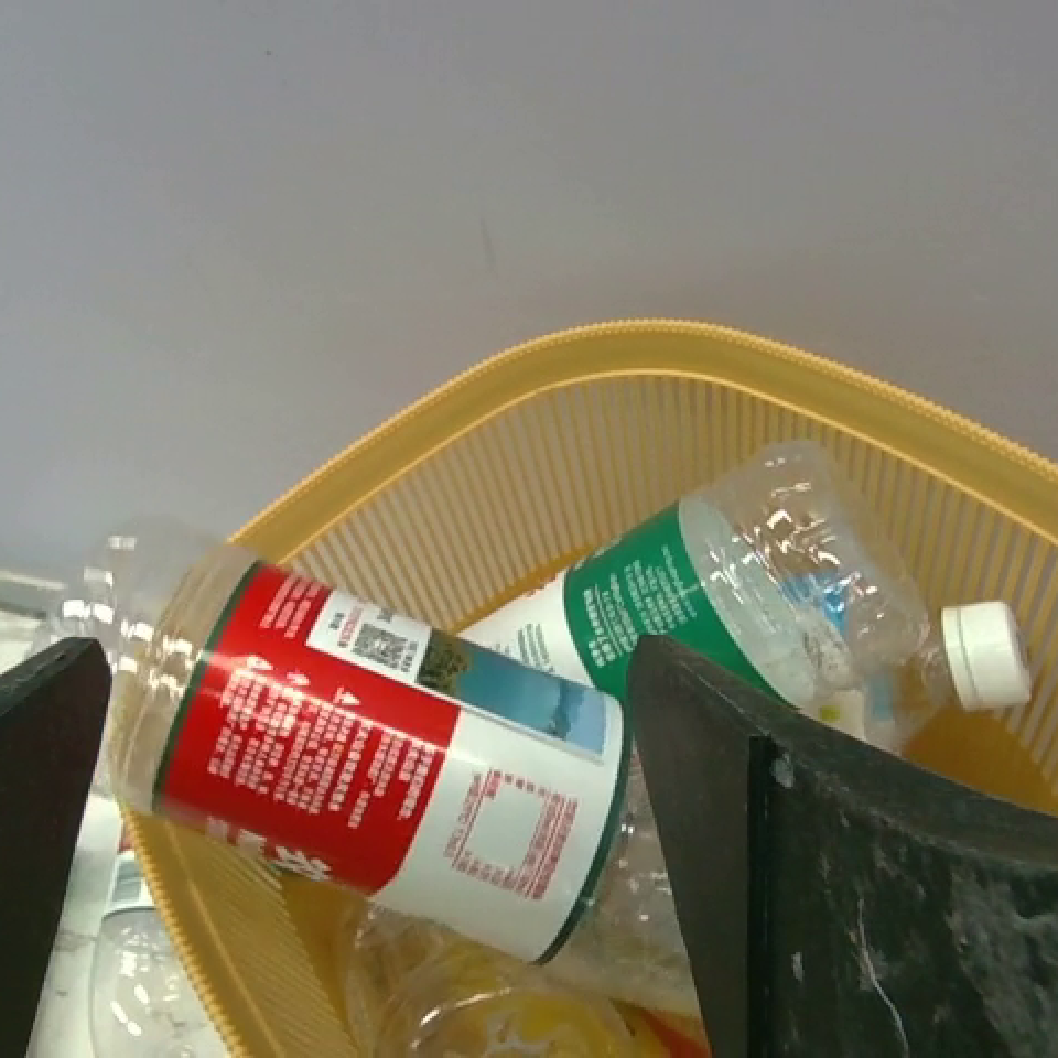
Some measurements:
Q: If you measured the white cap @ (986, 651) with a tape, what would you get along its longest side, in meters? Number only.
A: 0.027
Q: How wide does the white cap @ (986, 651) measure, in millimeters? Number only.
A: 19
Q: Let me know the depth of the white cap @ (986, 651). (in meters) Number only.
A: 0.245
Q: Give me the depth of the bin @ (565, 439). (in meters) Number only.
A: 0.362
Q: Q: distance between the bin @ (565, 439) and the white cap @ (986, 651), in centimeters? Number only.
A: 16.1
